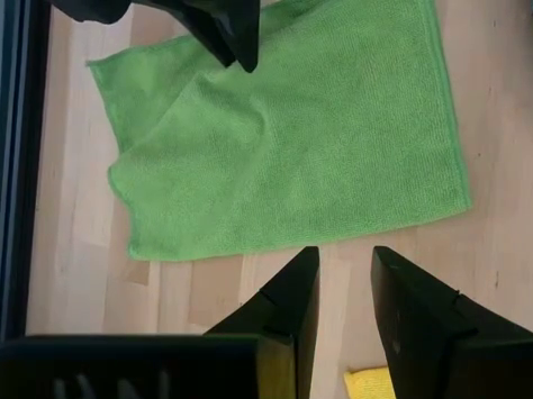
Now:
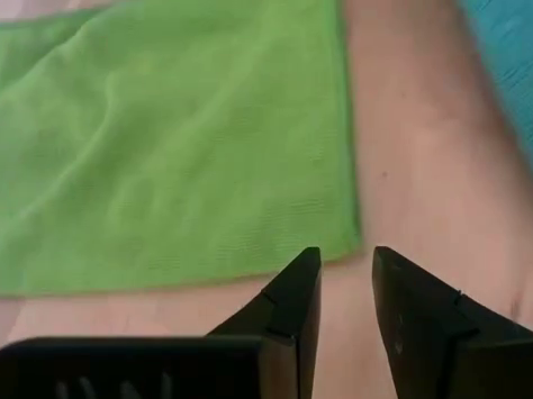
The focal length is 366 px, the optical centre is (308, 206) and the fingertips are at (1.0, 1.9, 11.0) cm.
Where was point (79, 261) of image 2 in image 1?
[281, 227]
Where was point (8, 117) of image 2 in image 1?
[180, 127]
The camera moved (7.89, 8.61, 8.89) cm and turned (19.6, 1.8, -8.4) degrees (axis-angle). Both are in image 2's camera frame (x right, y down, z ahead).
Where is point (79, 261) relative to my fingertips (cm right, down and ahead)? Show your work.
Match in image 1: (281, 227)
Lens distortion: small
Without the rotation = (281, 227) rotated by (-19.6, -1.8, 8.4) degrees = (254, 355)
Shift in x = 254 - 79 = 175 px
Pixels from centre = 254 - 308 = -54 px
Depth = (focal length · move right - pixels from centre · move ahead) / shift = (366 · 7.89 - (-54) · 8.89) / 175 = (2887.74 - (-480.06)) / 175 = 3367.8 / 175 = 19.2 cm
Right of the camera ≈ -12.2 cm
Down from the camera ≈ 2.9 cm
From the fingertips = (right, down, depth) - fingertips = (-12.2, 2.9, 19.2) - (1.0, 1.9, 11.0) = (-13.2, 1.0, 8.2) cm
Between the fingers? no
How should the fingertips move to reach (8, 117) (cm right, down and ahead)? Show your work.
Match in image 1: (180, 127)
Lens distortion: small
Without the rotation = (180, 127) rotated by (-19.6, -1.8, 8.4) degrees = (174, 235)
Shift in x = 174 - 8 = 166 px
Pixels from centre = 174 - 308 = -134 px
Depth = (focal length · move right - pixels from centre · move ahead) / shift = (366 · 7.89 - (-134) · 8.89) / 166 = (2887.74 - (-1191.26)) / 166 = 4079 / 166 = 24.6 cm
Right of the camera ≈ -20.5 cm
Down from the camera ≈ -6.1 cm
From the fingertips = (right, down, depth) - fingertips = (-20.5, -6.1, 24.6) - (1.0, 1.9, 11.0) = (-21.5, -8.0, 13.6) cm
Between the fingers? no
